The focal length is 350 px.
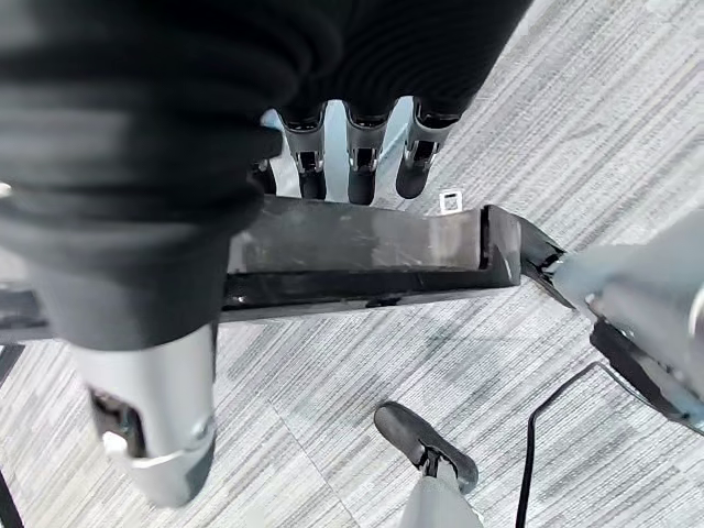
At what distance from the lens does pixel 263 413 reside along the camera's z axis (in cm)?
73.3

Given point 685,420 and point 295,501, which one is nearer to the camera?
point 685,420

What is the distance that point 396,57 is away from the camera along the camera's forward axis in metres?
0.073

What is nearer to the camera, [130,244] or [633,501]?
[130,244]

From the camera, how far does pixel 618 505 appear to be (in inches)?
21.40

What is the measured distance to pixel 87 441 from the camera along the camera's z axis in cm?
98.7

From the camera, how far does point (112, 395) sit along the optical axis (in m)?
0.065

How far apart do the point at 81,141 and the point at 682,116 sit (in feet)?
2.432

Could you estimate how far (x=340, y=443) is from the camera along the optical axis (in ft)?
2.179

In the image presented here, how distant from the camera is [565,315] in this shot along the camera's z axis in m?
0.552

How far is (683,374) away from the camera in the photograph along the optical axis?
0.526 feet

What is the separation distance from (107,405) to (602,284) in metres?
0.296

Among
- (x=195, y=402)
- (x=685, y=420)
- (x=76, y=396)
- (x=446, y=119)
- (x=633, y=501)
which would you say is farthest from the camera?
(x=76, y=396)

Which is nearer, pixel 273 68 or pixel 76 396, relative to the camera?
pixel 273 68

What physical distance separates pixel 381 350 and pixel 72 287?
24.33 inches

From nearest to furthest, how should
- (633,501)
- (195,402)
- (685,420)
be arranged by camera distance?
(195,402) → (685,420) → (633,501)

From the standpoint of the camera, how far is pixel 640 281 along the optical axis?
0.630 feet

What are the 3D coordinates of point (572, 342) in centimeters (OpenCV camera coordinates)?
(37.8, 9.9, 55.1)

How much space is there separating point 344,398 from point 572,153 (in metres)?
0.566

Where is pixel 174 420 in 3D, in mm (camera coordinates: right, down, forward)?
(-32, 28, 70)

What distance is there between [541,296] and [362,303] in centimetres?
55.0

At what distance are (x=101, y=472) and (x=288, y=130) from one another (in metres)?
1.190

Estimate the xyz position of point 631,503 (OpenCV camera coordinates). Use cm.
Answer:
(47.1, 35.3, 53.9)
